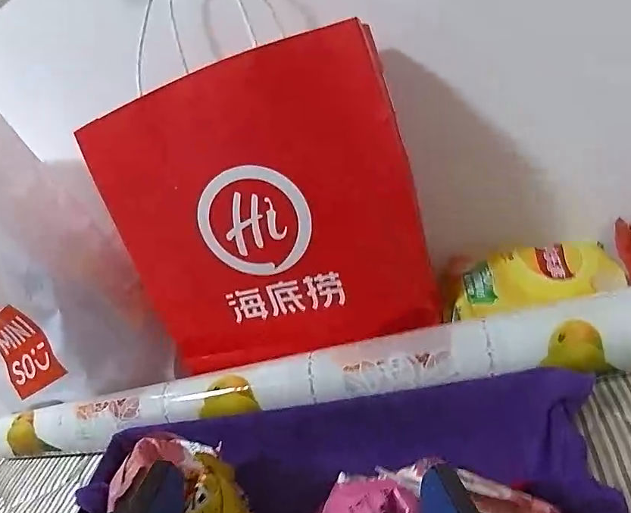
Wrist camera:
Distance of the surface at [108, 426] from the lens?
Approximately 349 mm
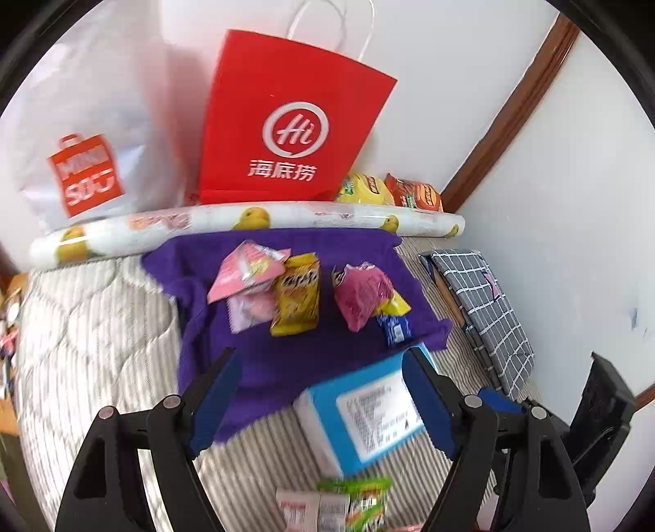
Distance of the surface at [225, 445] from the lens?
Approximately 189 mm
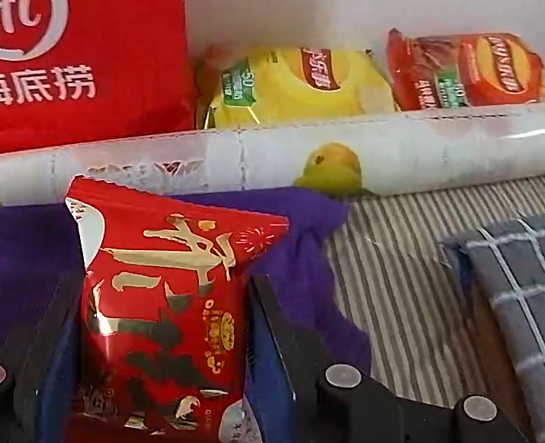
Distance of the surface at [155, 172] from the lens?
Approximately 289 mm
